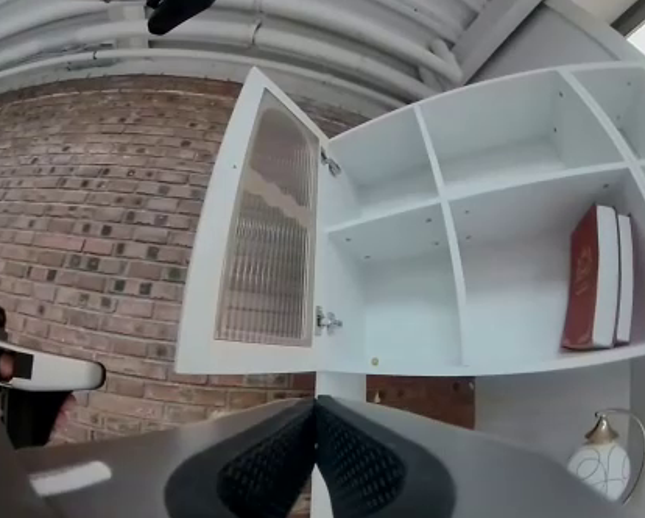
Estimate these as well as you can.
> depth from camera for the door at column 262, row 234
Reply in plain English.
In camera coordinates, the door at column 262, row 234 has a depth of 40.4 centimetres.
> depth from camera for the small metal knob at column 326, row 323
Reply in plain English.
In camera coordinates, the small metal knob at column 326, row 323 has a depth of 49.4 centimetres.
> depth from camera for the point at column 532, row 244
Reply in plain English.
In camera coordinates, the point at column 532, row 244 has a depth of 49.1 centimetres.
> depth from camera for the point at column 511, row 172
Reply in plain English.
In camera coordinates, the point at column 511, row 172 has a depth of 58.1 centimetres.
> depth from camera for the point at column 256, row 337
Reply in plain English.
In camera coordinates, the point at column 256, row 337 has a depth of 34.5 centimetres.
> depth from camera for the point at column 359, row 284
Reply in plain English.
In camera coordinates, the point at column 359, row 284 has a depth of 68.1 centimetres.
